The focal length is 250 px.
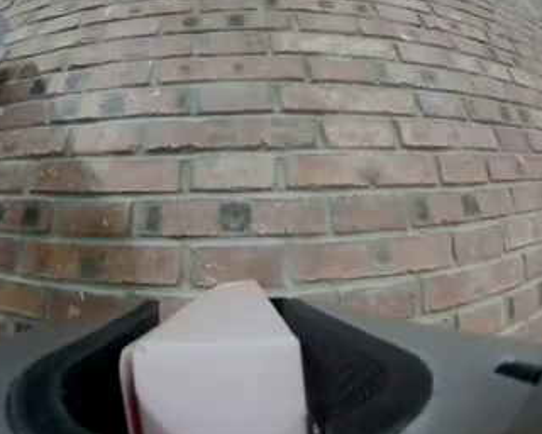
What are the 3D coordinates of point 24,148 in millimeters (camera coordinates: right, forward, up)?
(-377, 274, 96)

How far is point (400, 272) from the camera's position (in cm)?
32.9

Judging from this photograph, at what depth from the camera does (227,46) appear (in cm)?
35.6

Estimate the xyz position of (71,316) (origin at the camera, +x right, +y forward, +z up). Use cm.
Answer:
(-23.9, 25.4, -13.3)

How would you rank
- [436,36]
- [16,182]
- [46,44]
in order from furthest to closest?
[436,36], [46,44], [16,182]

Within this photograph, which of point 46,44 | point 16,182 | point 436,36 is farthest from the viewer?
point 436,36

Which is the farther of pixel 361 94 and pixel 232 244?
pixel 361 94

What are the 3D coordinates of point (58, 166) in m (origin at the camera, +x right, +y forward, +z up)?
(-0.299, 0.280, 0.064)

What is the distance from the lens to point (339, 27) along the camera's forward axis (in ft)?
1.310

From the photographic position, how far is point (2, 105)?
0.275 m

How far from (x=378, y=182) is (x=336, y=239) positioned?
103 millimetres

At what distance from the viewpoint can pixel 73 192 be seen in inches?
10.99

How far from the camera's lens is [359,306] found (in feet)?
1.025

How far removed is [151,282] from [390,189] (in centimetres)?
33.2

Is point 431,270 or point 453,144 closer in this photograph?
point 431,270

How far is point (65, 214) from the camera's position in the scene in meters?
0.273

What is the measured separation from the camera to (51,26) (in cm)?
31.6

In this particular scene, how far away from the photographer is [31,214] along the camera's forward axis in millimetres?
262

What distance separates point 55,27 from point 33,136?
0.902 feet

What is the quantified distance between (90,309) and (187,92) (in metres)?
0.325

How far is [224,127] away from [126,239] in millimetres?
196

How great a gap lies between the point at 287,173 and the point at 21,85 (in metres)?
0.500

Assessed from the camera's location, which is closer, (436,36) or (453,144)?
(453,144)
